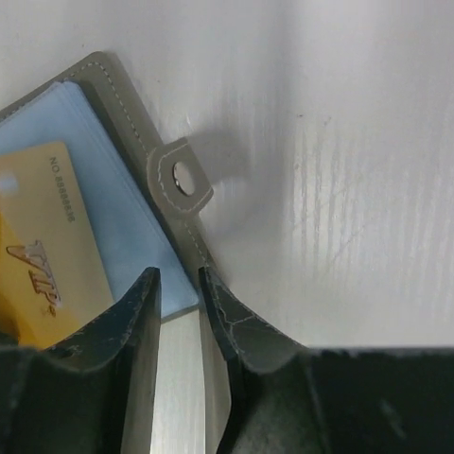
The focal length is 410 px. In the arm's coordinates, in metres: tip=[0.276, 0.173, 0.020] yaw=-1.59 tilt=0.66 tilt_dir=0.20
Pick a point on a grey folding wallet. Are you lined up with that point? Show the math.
Grey folding wallet: pixel (105, 130)
Going straight down, the gripper lands at: (183, 262)
Gap right in the picture: about -0.030 m
Gap up in the picture: about 0.051 m
Picture right, in the arm's axes = (cos(yaw), sin(yaw)) = (cos(-1.59), sin(-1.59)) = (-0.019, -1.000)
Picture up, in the arm's axes = (-sin(yaw), cos(yaw)) = (1.000, -0.019)
Move = gap right * picture right + gap up * picture up = -0.030 * (-0.019, -1.000) + 0.051 * (1.000, -0.019) = (0.052, 0.029) m
Goal = tip + move = (0.276, 0.173) + (0.052, 0.029) = (0.328, 0.202) m
Length of the move = sqrt(0.052^2 + 0.029^2) = 0.060 m
Lined up (within 0.02 m)? 0.060 >= 0.02, so no
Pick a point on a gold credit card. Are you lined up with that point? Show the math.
Gold credit card: pixel (12, 194)
Going straight down, the gripper lands at: (183, 262)
Gap right in the picture: about -0.068 m
Gap up in the picture: about 0.027 m
Picture right, in the arm's axes = (cos(yaw), sin(yaw)) = (cos(-1.59), sin(-1.59)) = (-0.019, -1.000)
Picture up, in the arm's axes = (-sin(yaw), cos(yaw)) = (1.000, -0.019)
Move = gap right * picture right + gap up * picture up = -0.068 * (-0.019, -1.000) + 0.027 * (1.000, -0.019) = (0.028, 0.067) m
Goal = tip + move = (0.276, 0.173) + (0.028, 0.067) = (0.304, 0.240) m
Length of the move = sqrt(0.028^2 + 0.067^2) = 0.073 m
Lined up (within 0.02 m)? 0.073 >= 0.02, so no
